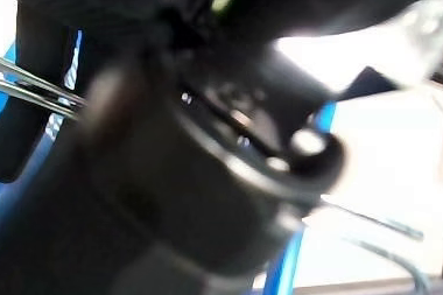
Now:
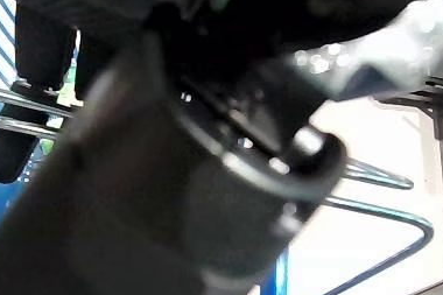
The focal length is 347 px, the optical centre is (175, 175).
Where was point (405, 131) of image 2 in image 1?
[430, 112]
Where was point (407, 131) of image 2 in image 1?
[433, 113]
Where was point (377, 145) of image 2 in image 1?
[393, 112]
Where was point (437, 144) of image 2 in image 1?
out of view
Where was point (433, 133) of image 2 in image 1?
out of view
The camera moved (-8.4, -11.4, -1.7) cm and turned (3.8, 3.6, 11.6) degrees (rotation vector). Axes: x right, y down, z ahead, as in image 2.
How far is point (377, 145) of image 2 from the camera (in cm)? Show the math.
Same point in image 1: (393, 112)
Lens distortion: small
With the camera's turn undone = (393, 112) rotated by (-3.8, -3.6, -11.6) degrees = (347, 99)
Disparity in y = 99 - 145 = -46 px
Pixels from centre = 99 - 175 = -76 px
Depth = (focal length · move down - pixels from centre · move ahead) / disparity = (347 · (-11.4) - (-76) · (-1.7)) / (-46) = (-3955.8 - 129.2) / (-46) = -4085 / (-46) = 88.8 cm
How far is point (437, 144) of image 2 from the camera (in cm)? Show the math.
Same point in image 1: out of view, so can't triangulate
Depth ≈ 107.2 cm
